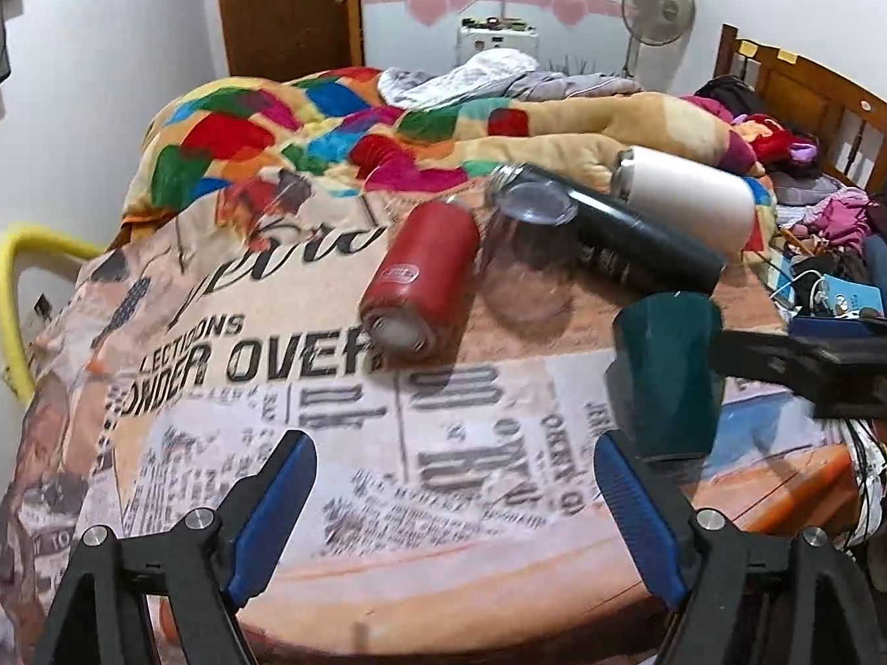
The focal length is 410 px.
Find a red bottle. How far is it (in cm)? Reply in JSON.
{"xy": [412, 303], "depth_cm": 23.2}
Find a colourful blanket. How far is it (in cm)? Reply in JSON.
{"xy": [327, 123], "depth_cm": 79.8}
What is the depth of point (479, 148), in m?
0.678
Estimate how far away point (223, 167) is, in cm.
54.6
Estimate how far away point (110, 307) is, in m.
0.429
